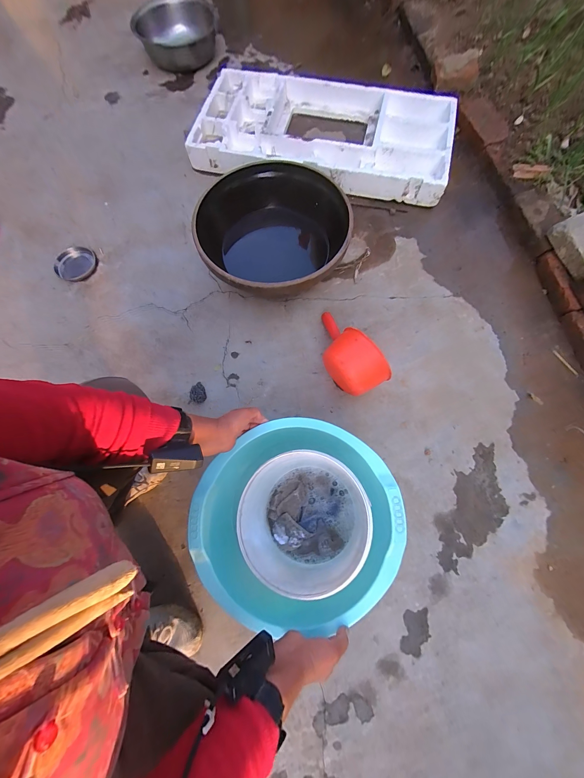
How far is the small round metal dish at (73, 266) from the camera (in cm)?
91.5
